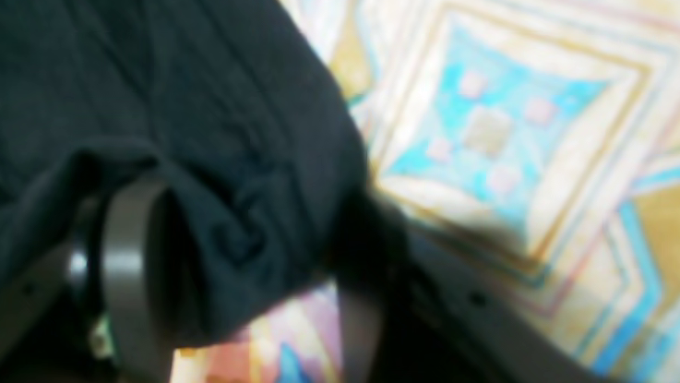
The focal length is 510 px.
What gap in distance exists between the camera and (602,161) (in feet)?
0.328

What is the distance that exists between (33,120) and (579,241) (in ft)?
0.517

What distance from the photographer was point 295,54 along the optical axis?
114mm

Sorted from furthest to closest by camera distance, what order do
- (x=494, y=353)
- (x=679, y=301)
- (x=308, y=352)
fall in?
(x=308, y=352), (x=679, y=301), (x=494, y=353)

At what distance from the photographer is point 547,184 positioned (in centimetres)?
10.3

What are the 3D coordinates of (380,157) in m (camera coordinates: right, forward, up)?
(0.008, 0.117, 0.007)

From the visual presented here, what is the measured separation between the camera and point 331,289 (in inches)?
4.43

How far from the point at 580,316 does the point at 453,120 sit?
44mm

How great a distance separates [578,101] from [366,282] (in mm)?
49

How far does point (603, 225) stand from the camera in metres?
0.101

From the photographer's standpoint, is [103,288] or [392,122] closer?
[103,288]

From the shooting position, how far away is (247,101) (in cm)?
11.9

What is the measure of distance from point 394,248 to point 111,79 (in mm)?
100

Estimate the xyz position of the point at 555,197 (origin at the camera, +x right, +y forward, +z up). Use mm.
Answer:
(39, 103, -2)

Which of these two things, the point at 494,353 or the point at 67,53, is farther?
the point at 67,53

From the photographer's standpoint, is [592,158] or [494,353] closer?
[494,353]

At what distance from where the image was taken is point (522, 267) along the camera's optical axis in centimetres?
10.6

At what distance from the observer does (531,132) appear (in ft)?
0.342

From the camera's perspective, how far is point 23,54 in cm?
15.6

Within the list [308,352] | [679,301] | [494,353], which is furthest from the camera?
[308,352]

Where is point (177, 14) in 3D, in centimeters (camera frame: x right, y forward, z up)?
(-4.1, 12.7, 4.4)

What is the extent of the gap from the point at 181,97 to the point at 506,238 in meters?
0.083
